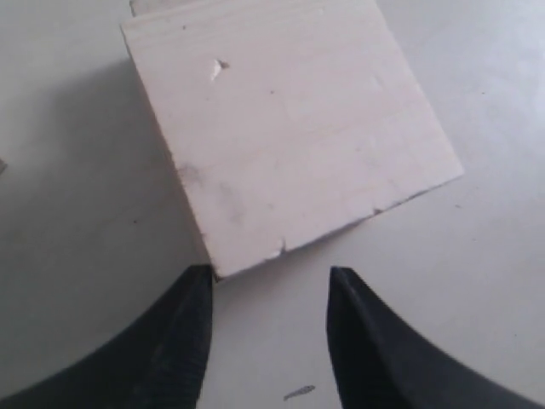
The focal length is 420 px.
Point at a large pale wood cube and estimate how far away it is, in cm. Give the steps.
Location: (300, 127)
Opposite edges: (169, 153), (401, 54)
Apparent span = sqrt((401 - 169)^2 + (153 - 54)^2) = 252 px
Real span: about 8.1 cm
Distance from the camera = focal length * real span / apparent span = 420 * 8.1 / 252 = 13.5 cm
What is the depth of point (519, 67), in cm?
23.9
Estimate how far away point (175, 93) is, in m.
0.12
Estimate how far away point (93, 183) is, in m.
0.18
